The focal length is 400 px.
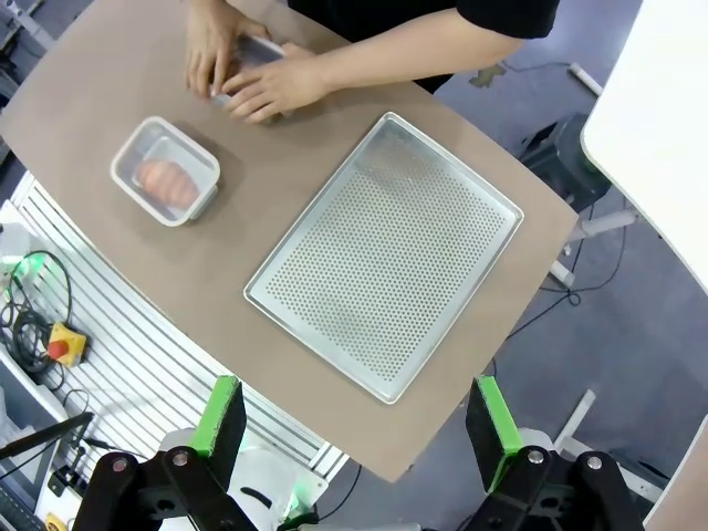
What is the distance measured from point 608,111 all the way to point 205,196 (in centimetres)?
83.3

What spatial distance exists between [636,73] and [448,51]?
648 millimetres

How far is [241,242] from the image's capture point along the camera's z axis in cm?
64.6

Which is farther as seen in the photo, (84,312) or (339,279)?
(84,312)

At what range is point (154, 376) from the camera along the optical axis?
752mm

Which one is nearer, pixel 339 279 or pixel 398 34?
pixel 398 34

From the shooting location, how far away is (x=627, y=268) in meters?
1.592

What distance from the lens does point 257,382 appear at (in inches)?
24.83

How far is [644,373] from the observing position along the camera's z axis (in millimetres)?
1565

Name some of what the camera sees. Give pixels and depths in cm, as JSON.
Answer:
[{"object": "perforated metal tray", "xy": [386, 258], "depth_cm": 65.3}, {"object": "croissant-like bread", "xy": [167, 178], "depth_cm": 60.5}]

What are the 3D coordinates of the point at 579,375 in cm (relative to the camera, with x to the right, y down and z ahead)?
(99.5, 45.3, 154.6)

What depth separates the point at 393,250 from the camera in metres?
0.655

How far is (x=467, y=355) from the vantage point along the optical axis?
0.650m

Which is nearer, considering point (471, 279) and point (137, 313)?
point (471, 279)

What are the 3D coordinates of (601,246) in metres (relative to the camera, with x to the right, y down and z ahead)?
(1.129, -0.125, 1.593)

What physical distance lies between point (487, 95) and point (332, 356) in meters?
1.511

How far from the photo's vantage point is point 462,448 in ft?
5.021

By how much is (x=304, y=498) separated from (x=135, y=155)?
0.746 metres
